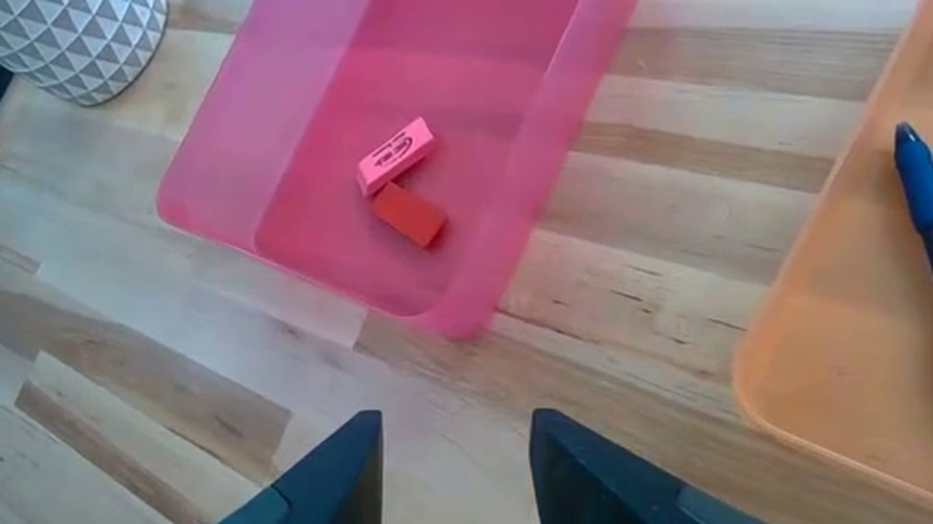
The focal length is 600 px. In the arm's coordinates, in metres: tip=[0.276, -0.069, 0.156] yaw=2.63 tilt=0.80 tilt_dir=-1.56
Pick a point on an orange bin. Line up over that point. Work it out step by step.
Orange bin: at (840, 368)
Going straight down, the gripper lands at: (615, 485)
Gap right in the image: about 0.088 m
Gap up in the image: about 0.041 m
Image right, in the arm's axes = (cos(yaw), sin(yaw)) = (cos(2.63), sin(2.63)) = (-0.872, 0.490)
Image up, in the arm's axes = (-sin(yaw), cos(yaw)) = (-0.490, -0.872)
Move = gap right * image right + gap up * image up = 0.088 * (-0.872, 0.490) + 0.041 * (-0.490, -0.872) = (-0.097, 0.007) m
Target = tip + move = (0.276, -0.069) + (-0.097, 0.007) = (0.179, -0.062) m
Length of the move = sqrt((-0.097)^2 + 0.007^2) = 0.097 m
Lined up already (within 0.02 m)? 0.097 >= 0.02, so no
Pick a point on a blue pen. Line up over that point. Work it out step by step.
Blue pen: at (917, 186)
Going straight down, the gripper lands at: (615, 485)
Gap right in the image: about 0.124 m
Gap up in the image: about 0.106 m
Image right, in the arm's axes = (cos(yaw), sin(yaw)) = (cos(2.63), sin(2.63)) = (-0.872, 0.490)
Image up, in the arm's axes = (-sin(yaw), cos(yaw)) = (-0.490, -0.872)
Move = gap right * image right + gap up * image up = 0.124 * (-0.872, 0.490) + 0.106 * (-0.490, -0.872) = (-0.160, -0.032) m
Target = tip + move = (0.276, -0.069) + (-0.160, -0.032) = (0.116, -0.101) m
Length of the move = sqrt((-0.160)^2 + (-0.032)^2) = 0.163 m
Lined up already (within 0.02 m)? 0.163 >= 0.02, so no
